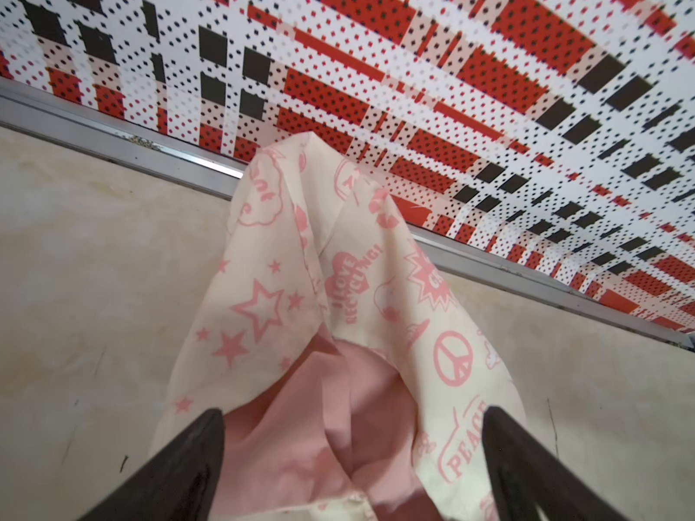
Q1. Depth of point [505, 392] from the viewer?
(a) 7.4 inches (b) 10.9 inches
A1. a

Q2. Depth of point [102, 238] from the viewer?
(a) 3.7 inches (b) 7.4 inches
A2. b

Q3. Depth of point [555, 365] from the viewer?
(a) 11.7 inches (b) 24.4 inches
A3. a

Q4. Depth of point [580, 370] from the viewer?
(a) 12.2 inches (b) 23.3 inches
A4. a

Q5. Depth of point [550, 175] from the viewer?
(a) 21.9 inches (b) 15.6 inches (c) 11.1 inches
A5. c

